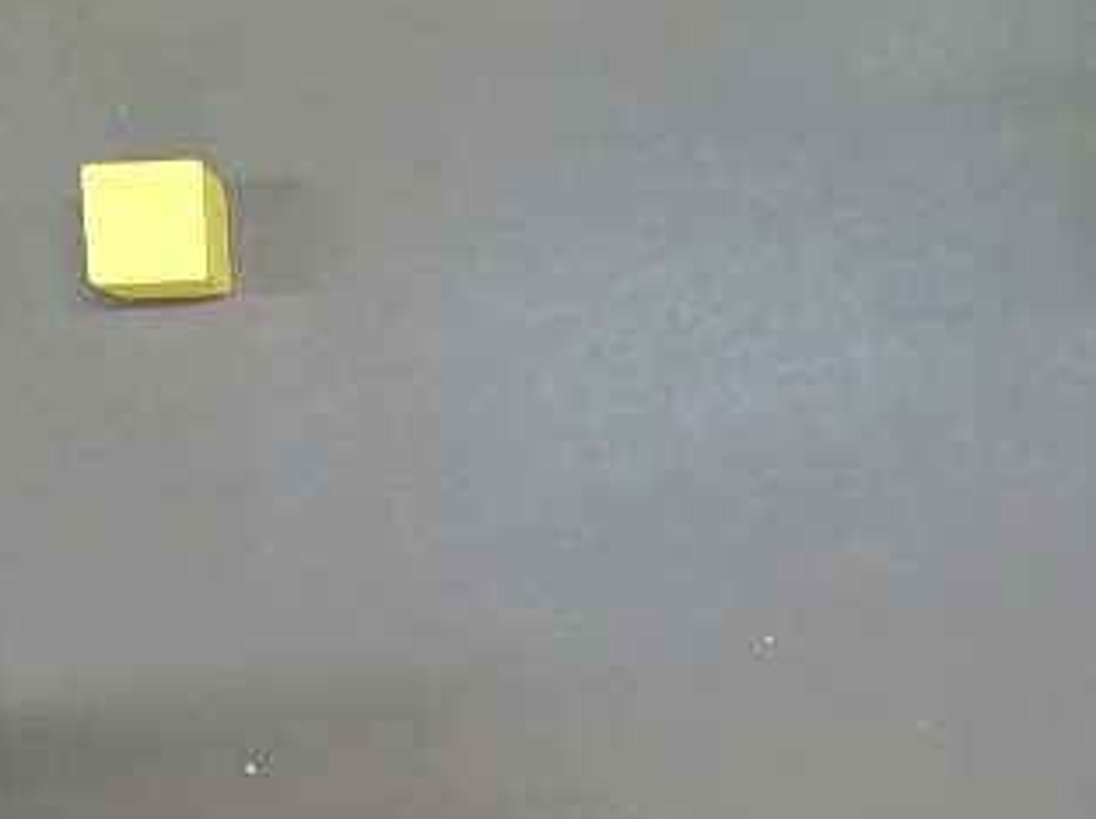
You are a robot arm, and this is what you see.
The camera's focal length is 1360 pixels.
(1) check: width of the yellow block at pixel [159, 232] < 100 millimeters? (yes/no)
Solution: Yes.
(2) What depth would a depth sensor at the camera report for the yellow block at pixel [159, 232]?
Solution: About 550 millimeters.
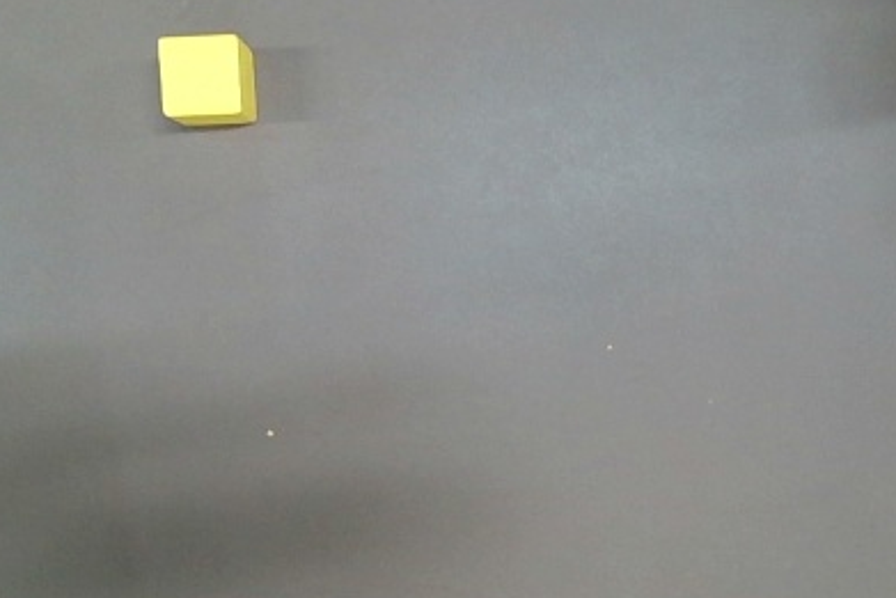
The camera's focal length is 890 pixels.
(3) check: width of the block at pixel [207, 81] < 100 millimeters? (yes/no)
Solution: Yes.
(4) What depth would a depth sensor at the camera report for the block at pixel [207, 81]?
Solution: About 549 millimeters.
